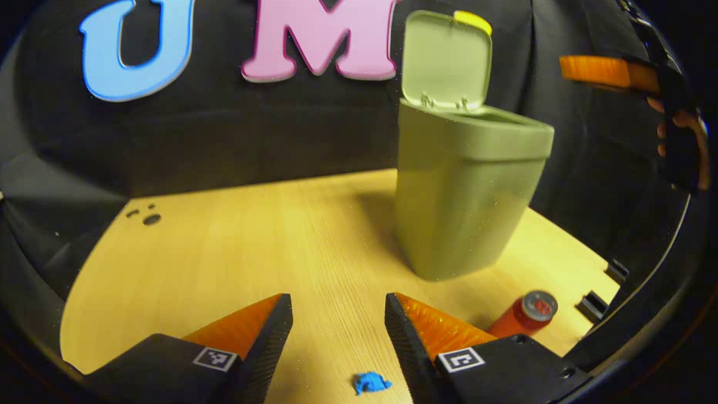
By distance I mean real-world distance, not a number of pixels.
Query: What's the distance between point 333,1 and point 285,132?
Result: Approx. 359 millimetres.
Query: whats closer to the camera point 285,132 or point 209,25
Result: Point 209,25.
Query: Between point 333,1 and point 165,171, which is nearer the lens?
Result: Point 333,1.
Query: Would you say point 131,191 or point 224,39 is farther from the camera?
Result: Point 131,191.
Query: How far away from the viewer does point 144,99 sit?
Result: Approx. 324 millimetres.
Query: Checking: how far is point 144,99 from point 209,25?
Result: Approx. 222 millimetres.
